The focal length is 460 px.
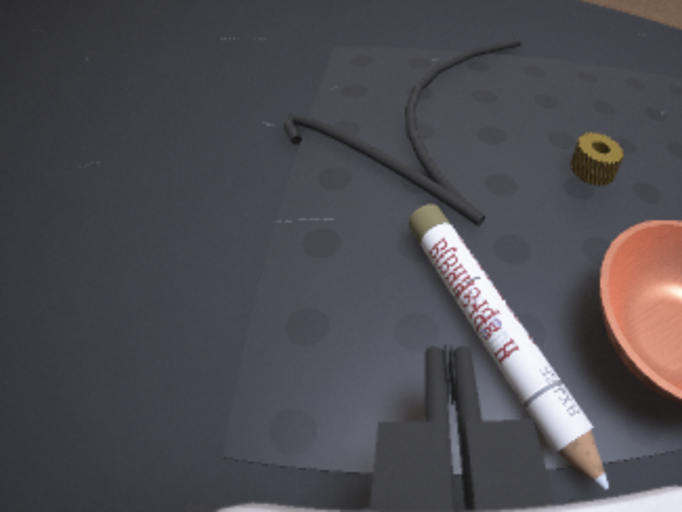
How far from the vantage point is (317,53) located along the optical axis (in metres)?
0.325

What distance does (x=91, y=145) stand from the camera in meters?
0.274

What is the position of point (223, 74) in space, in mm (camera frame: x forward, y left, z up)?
(316, 91, 131)

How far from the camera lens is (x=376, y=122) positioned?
0.852 ft

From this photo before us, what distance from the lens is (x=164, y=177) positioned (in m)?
0.246

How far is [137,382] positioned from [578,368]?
6.79 inches

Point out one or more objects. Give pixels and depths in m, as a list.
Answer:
- marker (508, 345): 0.149 m
- gear (592, 162): 0.205 m

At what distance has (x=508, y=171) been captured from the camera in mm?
226

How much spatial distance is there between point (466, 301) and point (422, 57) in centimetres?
21.7

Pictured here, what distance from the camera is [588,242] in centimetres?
19.2

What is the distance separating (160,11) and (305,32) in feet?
0.662

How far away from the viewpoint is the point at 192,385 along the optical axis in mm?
168

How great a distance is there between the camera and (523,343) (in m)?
0.148

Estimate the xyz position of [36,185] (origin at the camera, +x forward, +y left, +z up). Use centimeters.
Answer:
(25.4, 20.2, 3.9)
